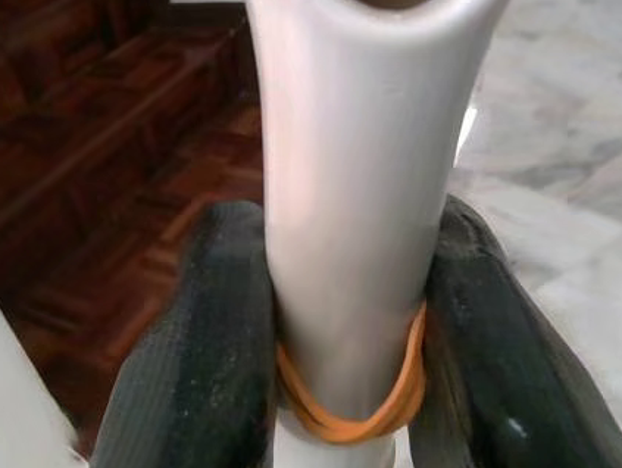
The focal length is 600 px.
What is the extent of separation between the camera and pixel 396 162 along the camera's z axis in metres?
0.061

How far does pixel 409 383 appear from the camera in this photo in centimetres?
7.2

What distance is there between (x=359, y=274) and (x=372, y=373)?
16 millimetres

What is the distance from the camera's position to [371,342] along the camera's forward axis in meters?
0.073

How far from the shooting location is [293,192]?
0.064 meters

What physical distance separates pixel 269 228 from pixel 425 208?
0.72 inches

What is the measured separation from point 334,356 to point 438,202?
0.076 ft

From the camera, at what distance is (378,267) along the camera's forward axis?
0.066m

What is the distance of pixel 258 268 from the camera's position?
0.243ft

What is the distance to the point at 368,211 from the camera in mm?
62

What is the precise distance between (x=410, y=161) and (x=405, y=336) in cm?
2.3

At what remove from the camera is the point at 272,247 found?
0.071 meters

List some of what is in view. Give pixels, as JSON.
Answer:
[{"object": "orange rubber band", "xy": [350, 430]}]

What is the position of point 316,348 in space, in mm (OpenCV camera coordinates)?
(1, 14, 75)

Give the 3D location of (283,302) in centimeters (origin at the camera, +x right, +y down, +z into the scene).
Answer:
(-0.3, 0.8, 7.4)
